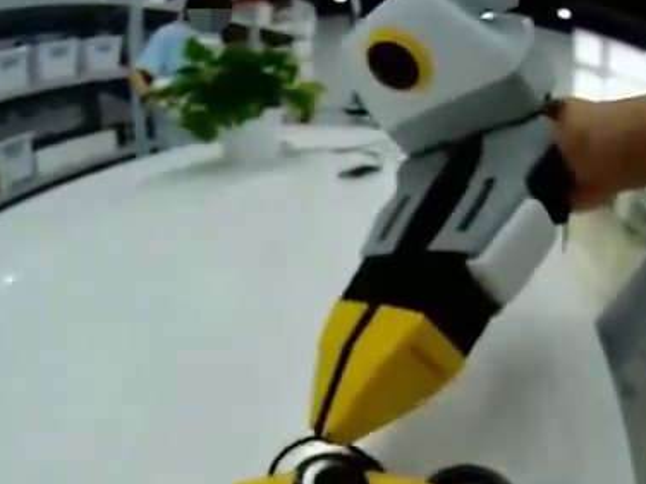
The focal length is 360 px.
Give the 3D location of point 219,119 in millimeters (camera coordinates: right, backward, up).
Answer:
(-218, -731, 268)

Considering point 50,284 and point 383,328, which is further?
point 50,284

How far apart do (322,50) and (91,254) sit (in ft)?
17.768

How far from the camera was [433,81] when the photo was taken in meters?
0.127

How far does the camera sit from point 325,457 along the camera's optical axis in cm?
11.9

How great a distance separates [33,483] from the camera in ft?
0.346

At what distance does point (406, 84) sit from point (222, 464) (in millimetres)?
178

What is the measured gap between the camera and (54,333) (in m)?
0.222

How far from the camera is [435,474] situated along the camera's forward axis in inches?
4.43

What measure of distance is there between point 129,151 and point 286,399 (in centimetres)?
256.1

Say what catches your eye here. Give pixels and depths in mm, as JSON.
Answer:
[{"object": "metal wheel", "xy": [329, 479], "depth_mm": 110}]

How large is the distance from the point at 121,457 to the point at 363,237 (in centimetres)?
30.5

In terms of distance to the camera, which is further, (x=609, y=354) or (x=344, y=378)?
(x=609, y=354)

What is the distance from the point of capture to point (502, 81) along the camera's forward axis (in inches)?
4.34

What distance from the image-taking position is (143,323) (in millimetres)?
237

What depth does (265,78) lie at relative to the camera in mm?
702

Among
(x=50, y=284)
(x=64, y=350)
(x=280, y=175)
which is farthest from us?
(x=280, y=175)

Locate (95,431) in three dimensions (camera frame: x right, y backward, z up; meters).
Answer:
(-0.120, -0.143, -0.092)
